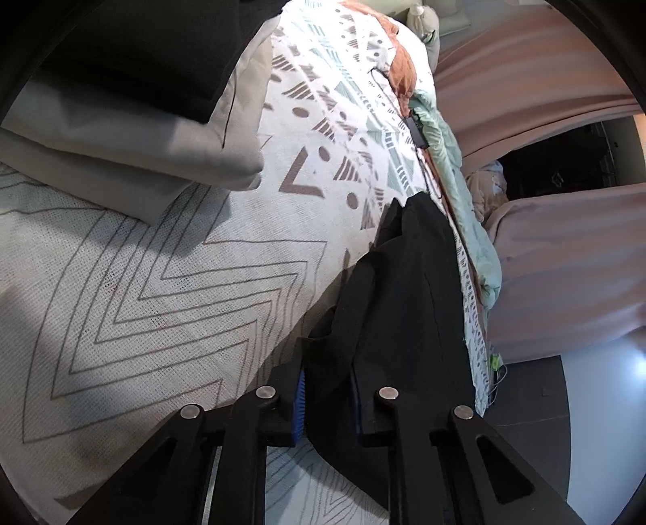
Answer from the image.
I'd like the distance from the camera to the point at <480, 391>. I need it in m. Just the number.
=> 0.773
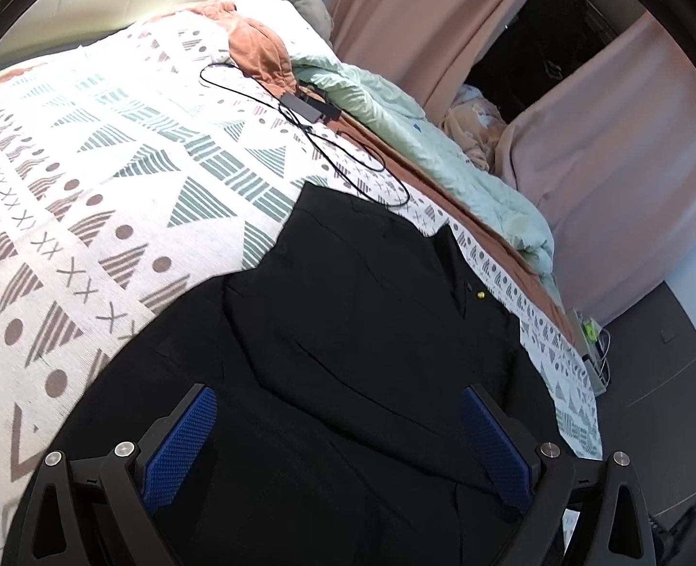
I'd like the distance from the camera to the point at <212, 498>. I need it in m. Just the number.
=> 0.111
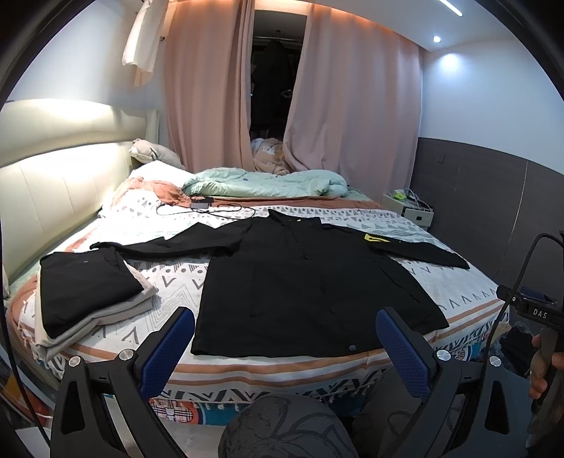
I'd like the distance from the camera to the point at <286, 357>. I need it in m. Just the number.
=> 0.340
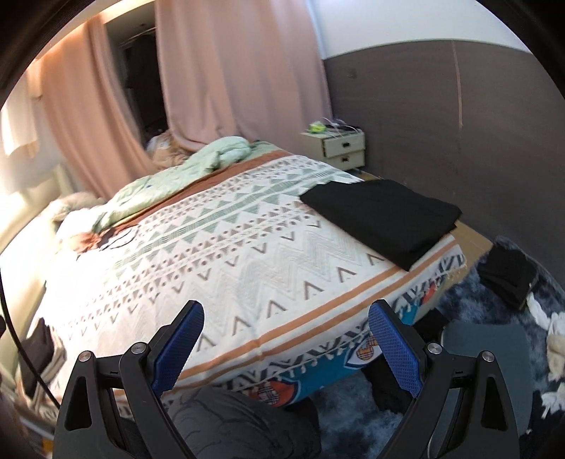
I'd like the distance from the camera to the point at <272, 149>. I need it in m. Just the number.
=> 1.454
